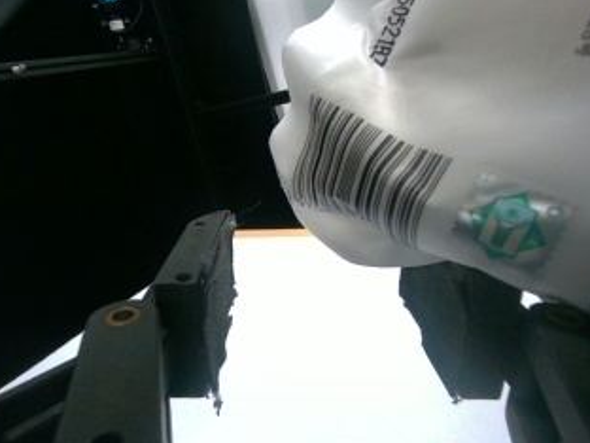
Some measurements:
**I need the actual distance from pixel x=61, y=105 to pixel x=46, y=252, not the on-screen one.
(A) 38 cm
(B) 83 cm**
A

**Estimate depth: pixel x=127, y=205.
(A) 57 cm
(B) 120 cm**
B

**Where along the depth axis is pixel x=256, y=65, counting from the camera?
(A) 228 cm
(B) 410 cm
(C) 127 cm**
C

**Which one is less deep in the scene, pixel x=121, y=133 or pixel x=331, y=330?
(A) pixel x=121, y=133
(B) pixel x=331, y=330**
B

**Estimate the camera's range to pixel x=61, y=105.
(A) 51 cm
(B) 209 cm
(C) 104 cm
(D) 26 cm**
C

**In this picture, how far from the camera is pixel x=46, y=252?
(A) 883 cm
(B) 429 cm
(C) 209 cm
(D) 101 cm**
D

